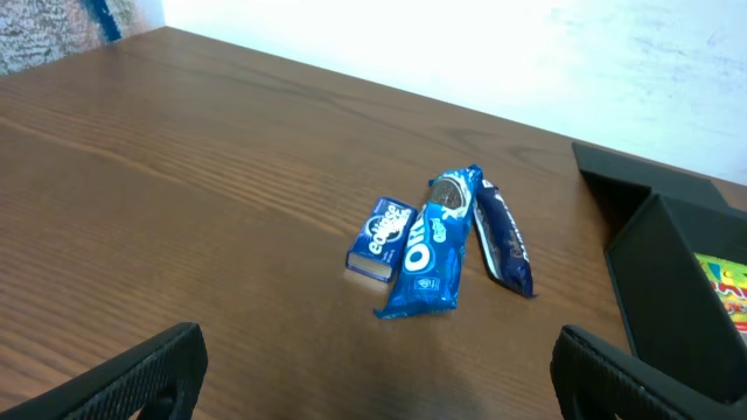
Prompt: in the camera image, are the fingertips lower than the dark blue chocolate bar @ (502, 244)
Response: yes

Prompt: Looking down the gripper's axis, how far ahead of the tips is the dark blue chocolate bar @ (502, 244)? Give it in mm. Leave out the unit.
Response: 213

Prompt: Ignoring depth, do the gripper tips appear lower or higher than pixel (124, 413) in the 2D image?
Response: higher

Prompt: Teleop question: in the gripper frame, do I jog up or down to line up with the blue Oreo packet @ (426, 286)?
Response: down

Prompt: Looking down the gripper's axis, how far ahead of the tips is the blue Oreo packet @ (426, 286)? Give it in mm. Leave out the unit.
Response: 143

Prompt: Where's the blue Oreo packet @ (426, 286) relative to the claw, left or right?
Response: right

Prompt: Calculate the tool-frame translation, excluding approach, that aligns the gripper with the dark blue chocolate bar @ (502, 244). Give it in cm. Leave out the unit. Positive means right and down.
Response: (11.0, 9.9)

